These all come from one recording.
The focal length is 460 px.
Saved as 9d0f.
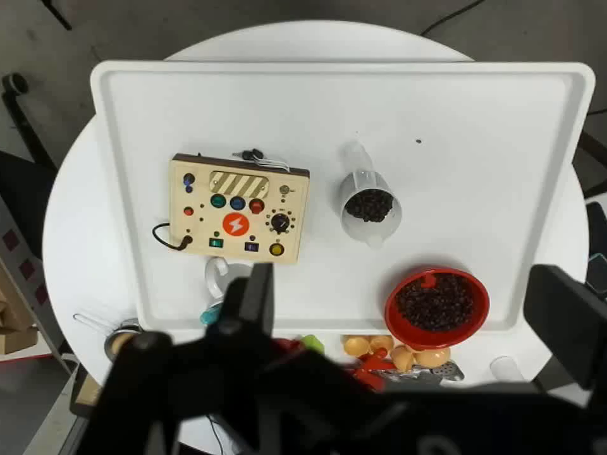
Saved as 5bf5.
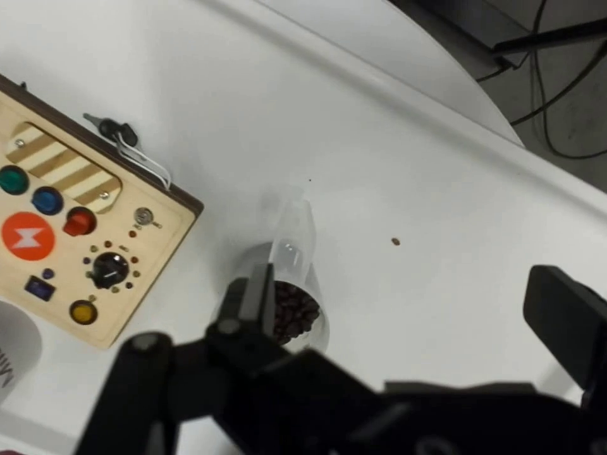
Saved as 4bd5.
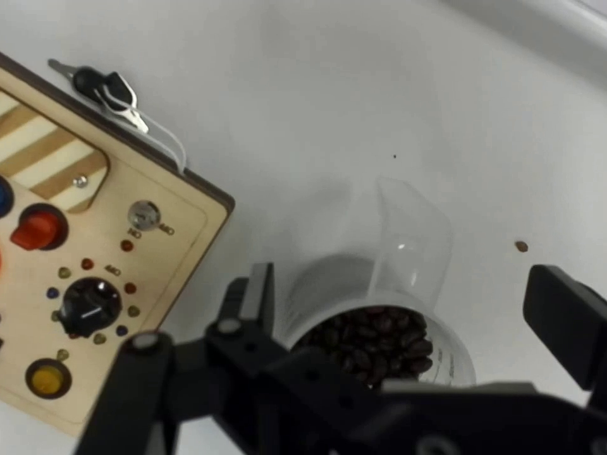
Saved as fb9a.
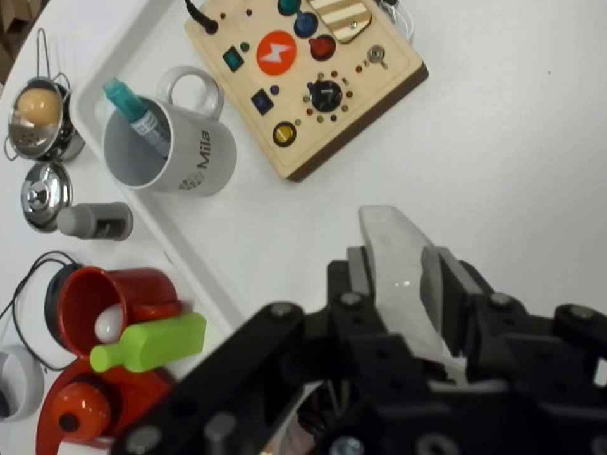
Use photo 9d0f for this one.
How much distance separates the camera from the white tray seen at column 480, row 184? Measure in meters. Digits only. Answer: 0.687
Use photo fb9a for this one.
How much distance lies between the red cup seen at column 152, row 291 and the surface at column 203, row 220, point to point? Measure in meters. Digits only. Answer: 0.088
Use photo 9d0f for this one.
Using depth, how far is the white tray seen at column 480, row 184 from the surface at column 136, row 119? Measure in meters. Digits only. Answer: 0.505
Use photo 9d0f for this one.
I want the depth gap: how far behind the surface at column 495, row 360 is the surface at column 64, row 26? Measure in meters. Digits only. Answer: 0.530
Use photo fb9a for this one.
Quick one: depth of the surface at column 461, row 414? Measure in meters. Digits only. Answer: 0.083
